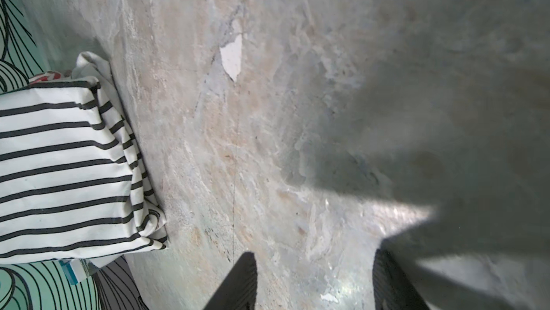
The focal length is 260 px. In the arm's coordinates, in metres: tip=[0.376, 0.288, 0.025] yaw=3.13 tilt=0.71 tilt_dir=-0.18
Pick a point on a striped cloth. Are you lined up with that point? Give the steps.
Striped cloth: pixel (37, 163)
Going straight down, the gripper lands at: (336, 237)
Gap right in the image ≈ -0.305 m
Gap up in the image ≈ -0.049 m, ignoring height (the point only appears above the landing spot because of the viewpoint)
Image right, in the arm's axes = (cos(yaw), sin(yaw)) = (cos(3.13), sin(3.13)) = (-1.000, 0.012)
Image up, in the arm's axes = (-sin(yaw), cos(yaw)) = (-0.012, -1.000)
Move = gap right × image right + gap up × image up = -0.305 × (-1.000, 0.012) + (-0.049) × (-0.012, -1.000) = (0.306, 0.045) m
Goal = tip + move = (0.376, 0.288) + (0.306, 0.045) = (0.682, 0.333) m
Length of the move = √(0.306² + 0.045²) = 0.309 m
Lined up (within 0.02 m)? 0.309 ≥ 0.02, so no
